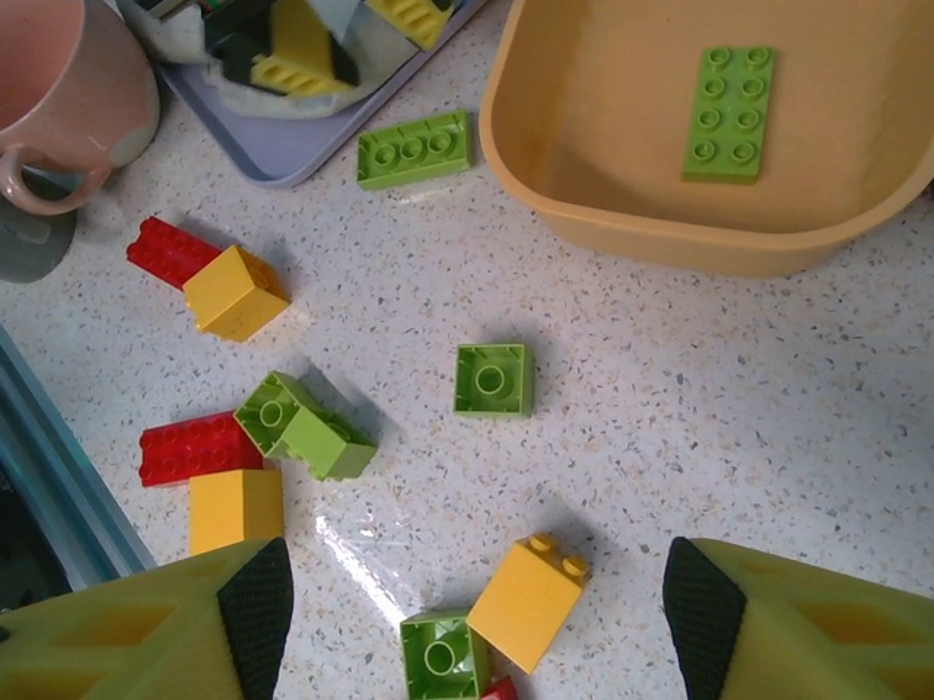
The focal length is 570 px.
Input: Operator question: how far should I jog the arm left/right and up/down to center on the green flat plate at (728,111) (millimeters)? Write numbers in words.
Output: right one hundred sixteen millimetres, then up fifty-eight millimetres
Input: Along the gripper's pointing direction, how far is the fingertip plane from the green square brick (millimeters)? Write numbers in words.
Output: one hundred fifty-nine millimetres
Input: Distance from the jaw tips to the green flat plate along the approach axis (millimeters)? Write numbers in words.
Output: two hundred thirteen millimetres
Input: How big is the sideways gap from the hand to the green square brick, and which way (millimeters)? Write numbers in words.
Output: right eight millimetres
